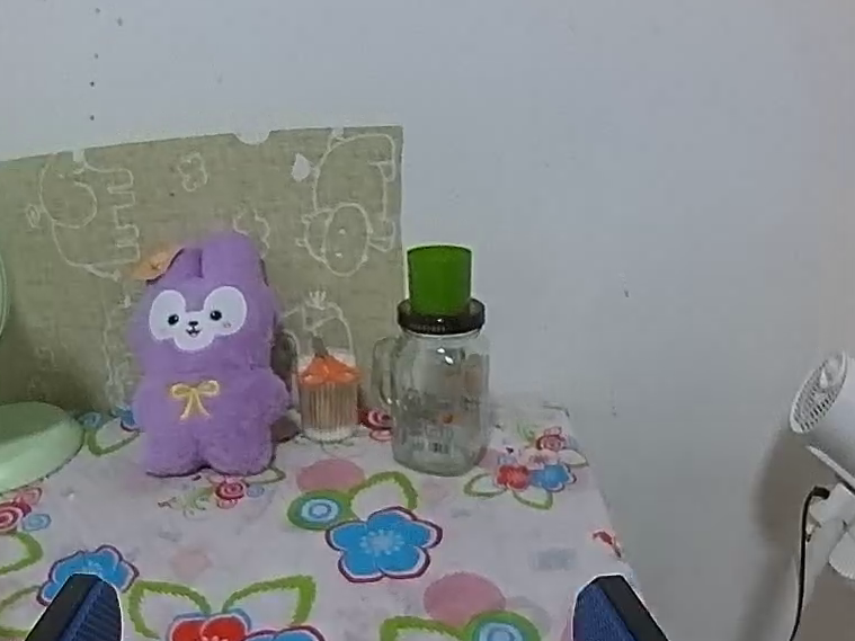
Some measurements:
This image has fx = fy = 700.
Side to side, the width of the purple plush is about 11.8 cm.
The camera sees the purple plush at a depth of 58.6 cm.
